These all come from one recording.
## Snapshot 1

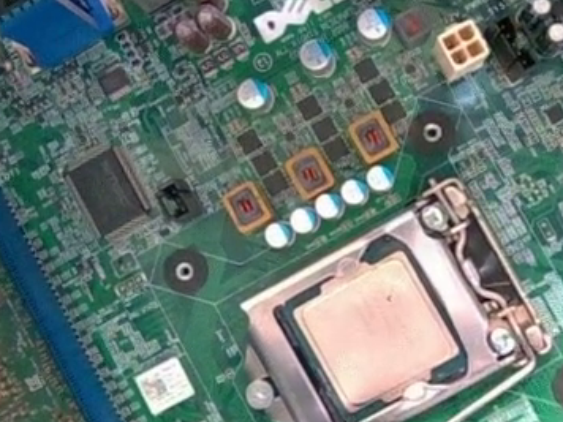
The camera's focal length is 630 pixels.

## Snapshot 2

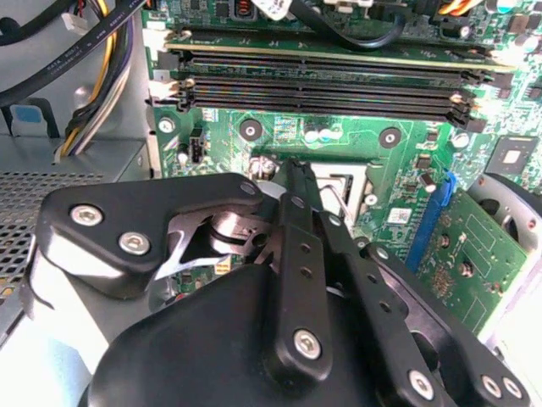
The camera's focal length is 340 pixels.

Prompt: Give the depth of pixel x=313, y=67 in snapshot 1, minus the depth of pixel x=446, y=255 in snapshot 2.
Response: -2.8 cm

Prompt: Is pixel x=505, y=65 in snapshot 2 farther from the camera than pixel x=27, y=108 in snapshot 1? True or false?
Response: false

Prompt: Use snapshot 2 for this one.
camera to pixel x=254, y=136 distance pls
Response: roughly 18.1 cm

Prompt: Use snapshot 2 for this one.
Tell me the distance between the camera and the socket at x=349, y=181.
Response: roughly 19.3 cm

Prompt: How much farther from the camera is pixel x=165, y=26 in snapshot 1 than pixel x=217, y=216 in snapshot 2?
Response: 6.6 cm

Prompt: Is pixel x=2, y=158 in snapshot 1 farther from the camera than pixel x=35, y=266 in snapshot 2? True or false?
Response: true

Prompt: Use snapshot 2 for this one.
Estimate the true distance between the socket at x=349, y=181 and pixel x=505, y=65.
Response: roughly 8.8 cm

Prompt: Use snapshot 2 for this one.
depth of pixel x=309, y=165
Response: roughly 16.2 cm

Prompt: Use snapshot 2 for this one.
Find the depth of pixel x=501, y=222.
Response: roughly 15.4 cm

